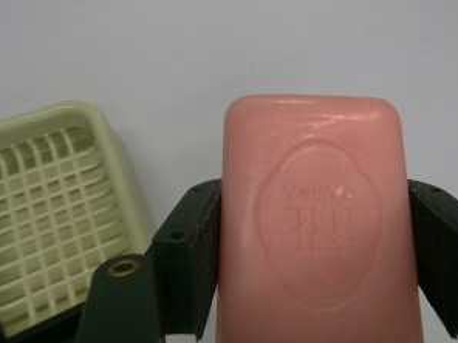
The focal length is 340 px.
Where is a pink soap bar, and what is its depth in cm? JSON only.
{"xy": [319, 311], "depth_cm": 7.8}
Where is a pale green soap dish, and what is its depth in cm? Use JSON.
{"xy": [48, 210], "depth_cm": 17.5}
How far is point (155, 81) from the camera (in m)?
0.239
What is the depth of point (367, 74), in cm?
25.6
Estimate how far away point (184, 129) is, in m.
0.223
